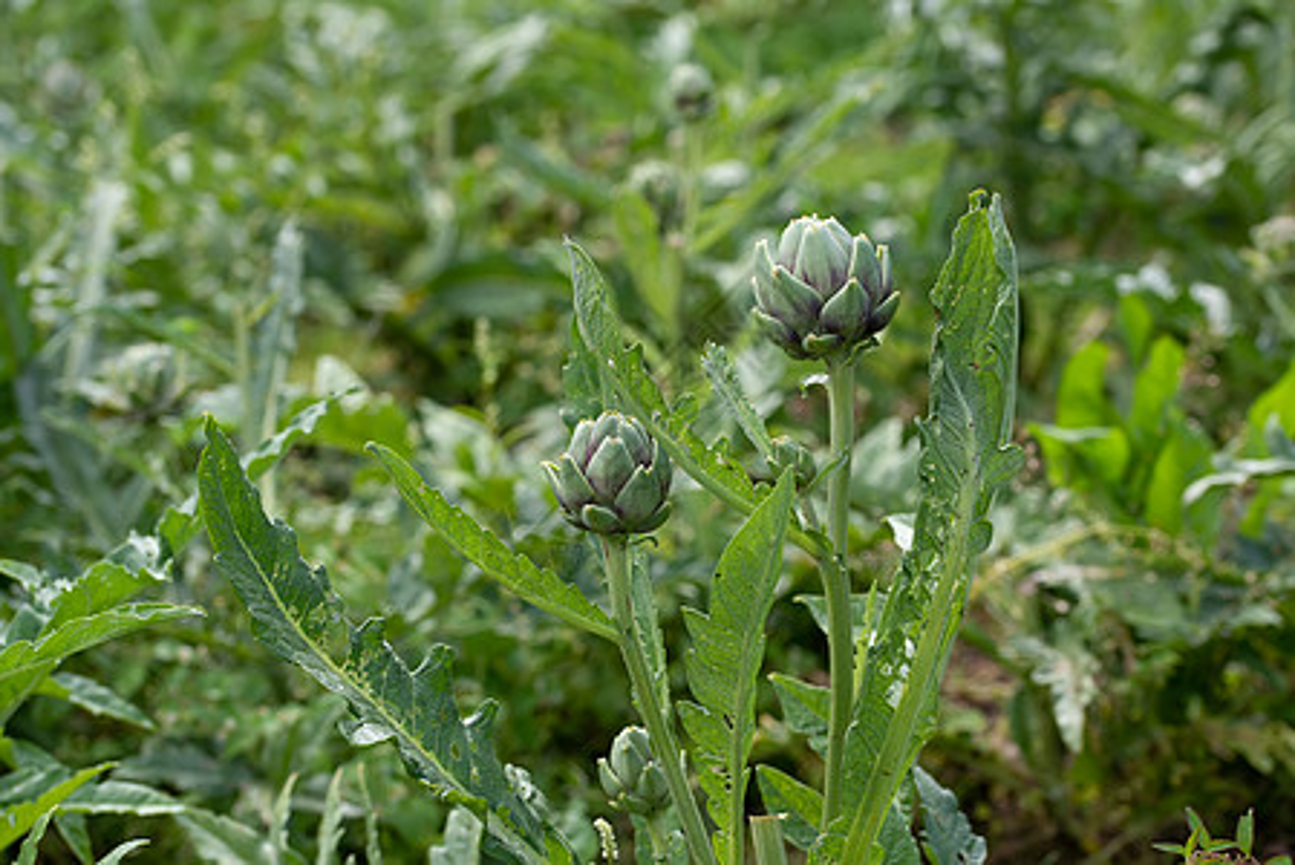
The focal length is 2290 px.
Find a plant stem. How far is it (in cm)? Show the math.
Position in the image: (837, 580)
Edge pixels: (826, 823), (843, 367)
Span in the image = √((843 − 826)² + (823 − 367)²) = 456 px
Physical span ≈ 26.0 cm
Depth = focal length × physical span / span in the image = 2290 × 26.0 / 456 = 130.6 cm
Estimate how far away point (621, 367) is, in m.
1.279
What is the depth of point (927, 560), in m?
1.286
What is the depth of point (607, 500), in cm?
124.1
